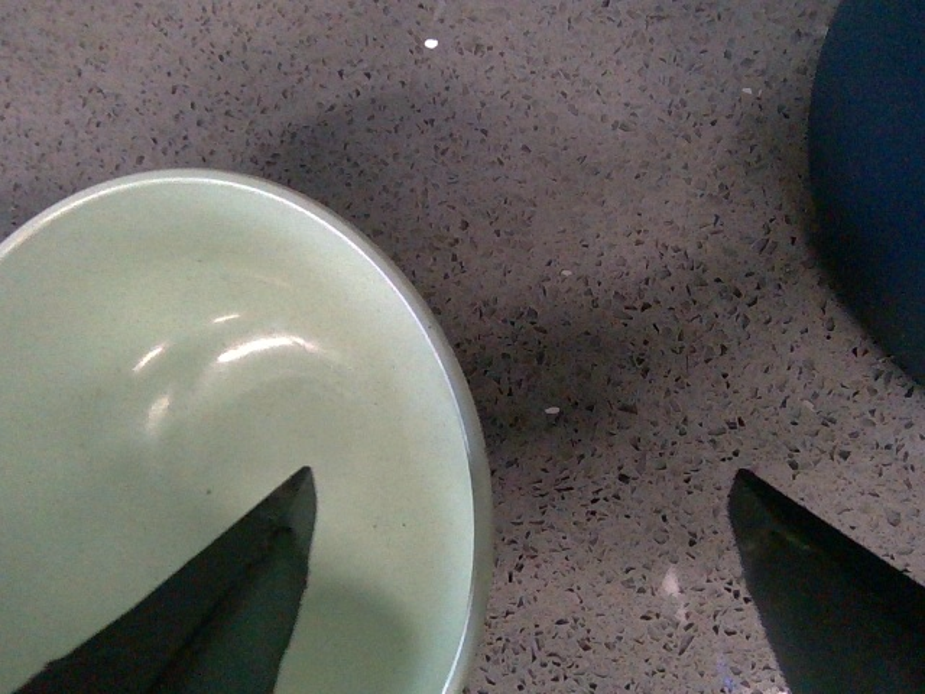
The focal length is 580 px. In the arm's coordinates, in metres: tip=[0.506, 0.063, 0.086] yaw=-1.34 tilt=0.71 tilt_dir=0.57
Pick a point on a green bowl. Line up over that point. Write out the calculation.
Green bowl: at (210, 339)
Going straight down, the gripper lands at: (508, 483)
Offset right in the picture ≈ -0.084 m
Offset up in the picture ≈ 0.032 m
Picture right, in the arm's axes = (cos(yaw), sin(yaw)) = (cos(-1.34), sin(-1.34)) = (0.229, -0.973)
Picture up, in the arm's axes = (-sin(yaw), cos(yaw)) = (0.973, 0.229)
Move = offset right · picture right + offset up · picture up = -0.084 · (0.229, -0.973) + 0.032 · (0.973, 0.229) = (0.012, 0.089) m
New position = tip + move = (0.506, 0.063) + (0.012, 0.089) = (0.518, 0.152) m
Distance to move = √(0.012² + 0.089²) = 0.090 m
Lined up before the move (within 0.02 m)? 0.090 ≥ 0.02, so no
